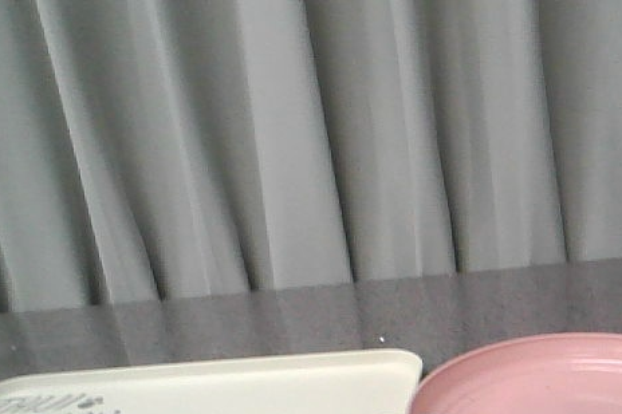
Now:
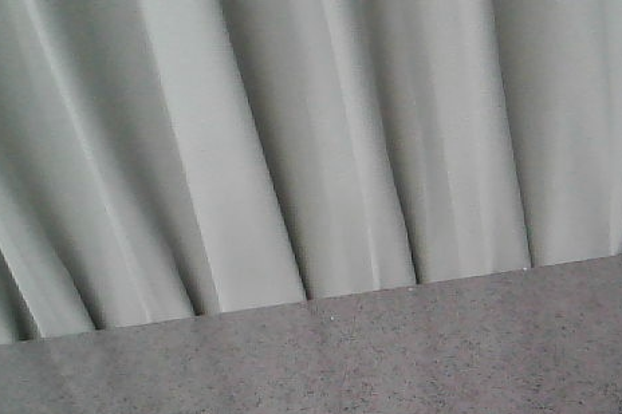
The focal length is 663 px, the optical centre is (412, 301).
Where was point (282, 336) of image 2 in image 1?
[328, 305]
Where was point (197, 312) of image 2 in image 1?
[253, 288]
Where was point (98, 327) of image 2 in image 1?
[162, 297]
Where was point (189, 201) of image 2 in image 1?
[258, 185]
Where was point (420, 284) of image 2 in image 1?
[460, 273]
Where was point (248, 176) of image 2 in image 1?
[312, 160]
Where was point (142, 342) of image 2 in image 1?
[201, 310]
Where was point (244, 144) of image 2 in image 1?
[312, 130]
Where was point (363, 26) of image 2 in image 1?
[424, 31]
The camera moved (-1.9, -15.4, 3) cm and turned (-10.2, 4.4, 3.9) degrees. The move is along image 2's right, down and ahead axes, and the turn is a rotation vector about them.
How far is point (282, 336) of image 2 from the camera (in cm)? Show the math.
In image 1: (328, 305)
Lens distortion: small
With the camera's turn undone = (328, 305) rotated by (10.2, -4.4, -3.9) degrees = (270, 193)
Parallax in y = 193 - 336 = -143 px
Pixels from centre = 193 - 301 = -108 px
Depth = (focal length · move down - pixels from centre · move ahead) / parallax = (663 · (-15.4) - (-108) · 3) / (-143) = (-10210.2 - (-324)) / (-143) = -9886.2 / (-143) = 69.1 cm
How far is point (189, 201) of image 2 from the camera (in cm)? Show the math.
In image 1: (258, 185)
Lens distortion: small
With the camera's turn undone = (258, 185) rotated by (10.2, -4.4, -3.9) degrees = (182, 68)
Parallax in y = 68 - 201 = -133 px
Pixels from centre = 68 - 301 = -233 px
Depth = (focal length · move down - pixels from centre · move ahead) / parallax = (663 · (-15.4) - (-233) · 3) / (-133) = (-10210.2 - (-699)) / (-133) = -9511.2 / (-133) = 71.5 cm
